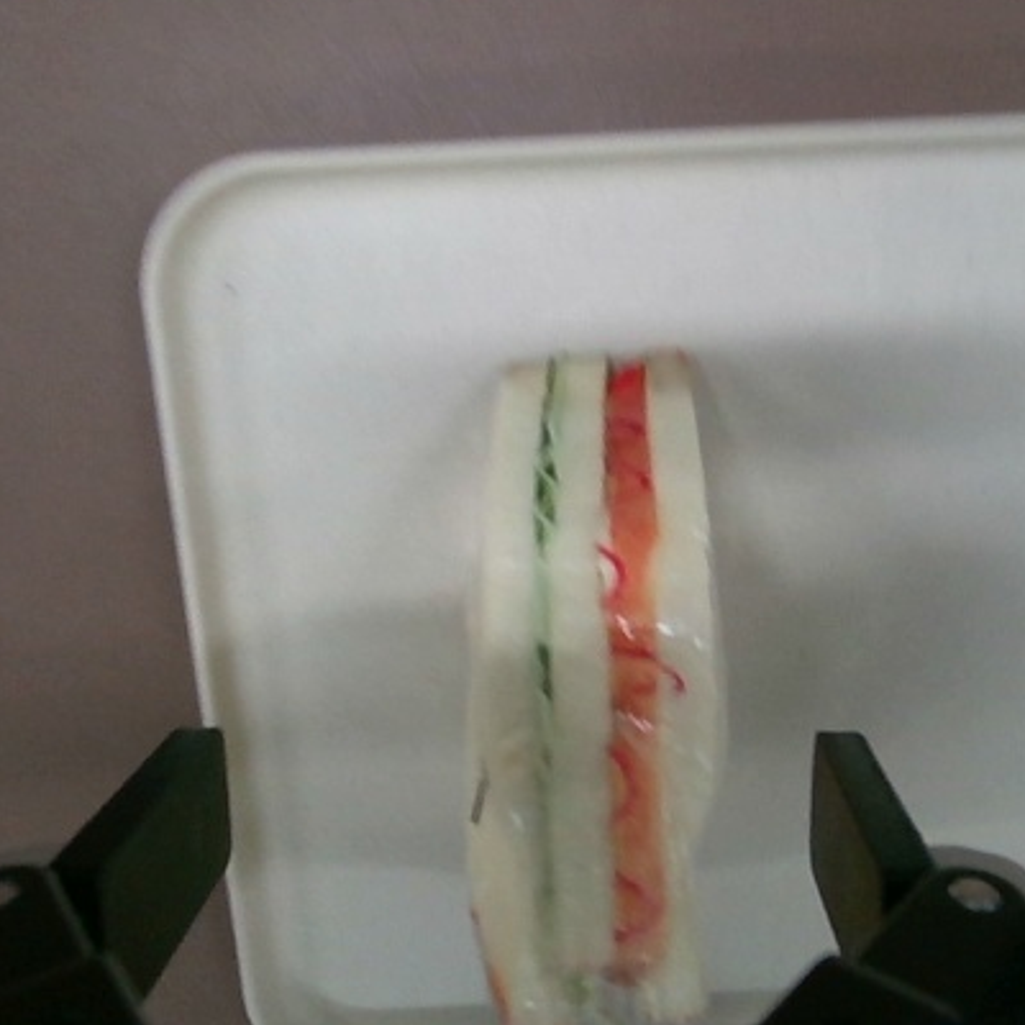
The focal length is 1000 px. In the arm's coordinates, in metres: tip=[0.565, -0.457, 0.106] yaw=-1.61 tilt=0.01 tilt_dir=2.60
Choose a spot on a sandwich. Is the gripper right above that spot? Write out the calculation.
Sandwich: pixel (595, 685)
Spot straight below the gripper: (539, 664)
Error right in the picture ≈ 0.011 m
Error up in the picture ≈ -0.004 m
Picture right, in the arm's axes = (cos(yaw), sin(yaw)) = (cos(-1.61), sin(-1.61)) = (-0.039, -0.999)
Picture up, in the arm's axes = (-sin(yaw), cos(yaw)) = (0.999, -0.039)
Move = error right * picture right + error up * picture up = 0.011 * (-0.039, -0.999) + (-0.004) * (0.999, -0.039) = (-0.004, -0.011) m
Target = tip + move = (0.565, -0.457) + (-0.004, -0.011) = (0.561, -0.468) m
Distance to move = sqrt((-0.004)^2 + (-0.011)^2) = 0.012 m
Lined up (within 0.02 m)? 0.012 < 0.02, so yes
